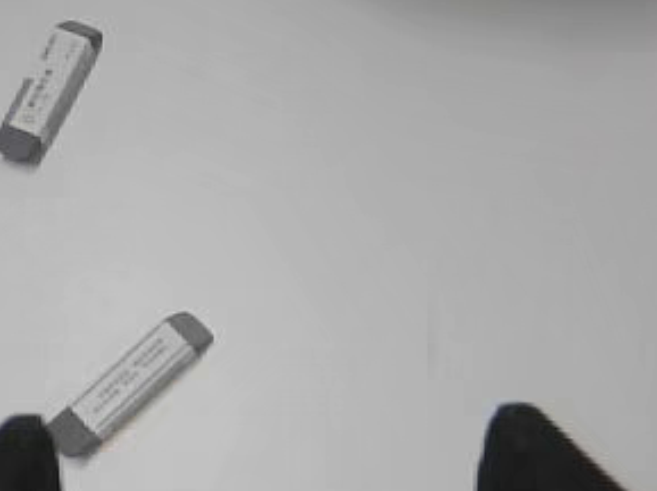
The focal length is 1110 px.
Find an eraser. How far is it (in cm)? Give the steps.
Position in the image: (42, 103)
Opposite edges: (12, 161), (83, 24)
Size in the image = sqrt((83 - 12)^2 + (161 - 24)^2) = 154 px
Physical size ≈ 6.1 cm
Distance from the camera = focal length * physical size / size in the image = 1110 * 6.1 / 154 = 44.0 cm
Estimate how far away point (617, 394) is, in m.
0.379
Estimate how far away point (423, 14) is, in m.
0.433
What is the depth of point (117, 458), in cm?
38.2
